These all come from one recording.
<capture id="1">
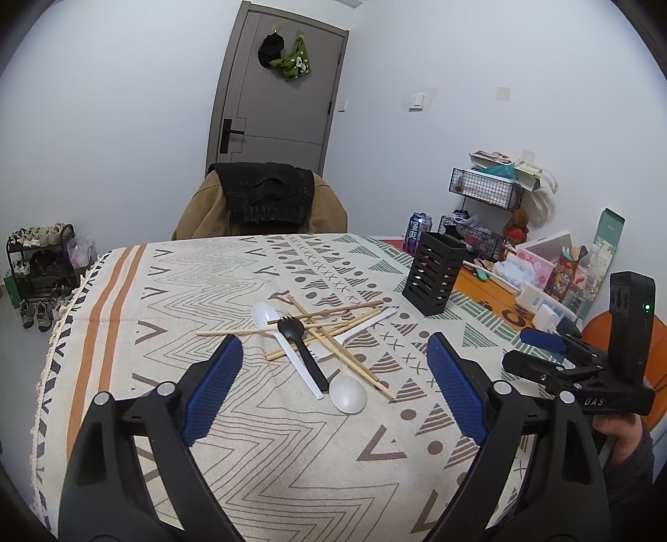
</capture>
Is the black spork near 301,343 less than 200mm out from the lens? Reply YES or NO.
NO
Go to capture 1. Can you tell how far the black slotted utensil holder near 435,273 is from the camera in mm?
386mm
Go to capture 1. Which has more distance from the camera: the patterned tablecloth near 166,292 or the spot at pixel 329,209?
The spot at pixel 329,209
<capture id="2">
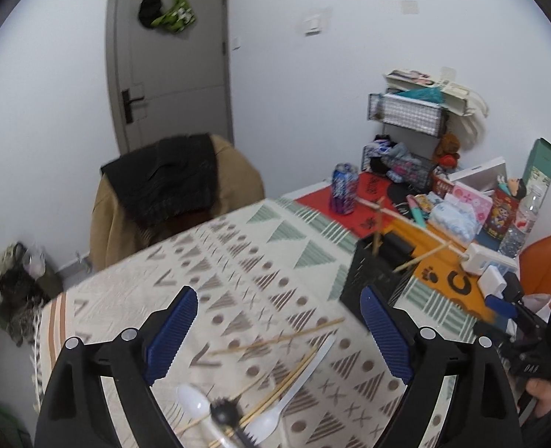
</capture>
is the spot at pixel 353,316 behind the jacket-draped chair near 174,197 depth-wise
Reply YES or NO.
NO
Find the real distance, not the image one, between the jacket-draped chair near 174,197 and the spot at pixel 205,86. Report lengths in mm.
1308mm
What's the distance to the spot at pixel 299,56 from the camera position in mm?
919mm
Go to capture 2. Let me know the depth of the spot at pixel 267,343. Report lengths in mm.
276mm
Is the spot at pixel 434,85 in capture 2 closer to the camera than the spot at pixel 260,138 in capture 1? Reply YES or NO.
YES
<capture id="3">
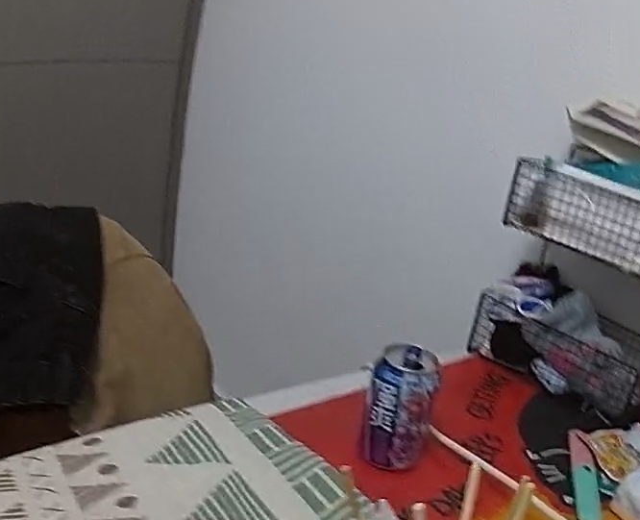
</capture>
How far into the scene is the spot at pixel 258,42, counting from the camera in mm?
1446mm
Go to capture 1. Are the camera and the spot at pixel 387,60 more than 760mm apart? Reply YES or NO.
YES
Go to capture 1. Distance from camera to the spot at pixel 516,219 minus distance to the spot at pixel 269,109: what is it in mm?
-782mm
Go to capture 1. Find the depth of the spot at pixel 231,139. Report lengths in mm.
1458mm
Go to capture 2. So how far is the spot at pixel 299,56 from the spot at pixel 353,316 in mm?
1162mm
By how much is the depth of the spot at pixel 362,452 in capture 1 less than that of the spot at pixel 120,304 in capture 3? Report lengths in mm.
440mm
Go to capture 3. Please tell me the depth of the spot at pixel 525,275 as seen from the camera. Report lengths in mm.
840mm
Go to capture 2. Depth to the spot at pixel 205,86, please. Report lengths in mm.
1380mm
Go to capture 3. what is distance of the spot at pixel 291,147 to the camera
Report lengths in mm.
1374mm
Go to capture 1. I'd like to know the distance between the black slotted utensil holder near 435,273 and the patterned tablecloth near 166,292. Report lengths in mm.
415mm
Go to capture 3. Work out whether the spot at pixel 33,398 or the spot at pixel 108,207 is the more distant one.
The spot at pixel 108,207
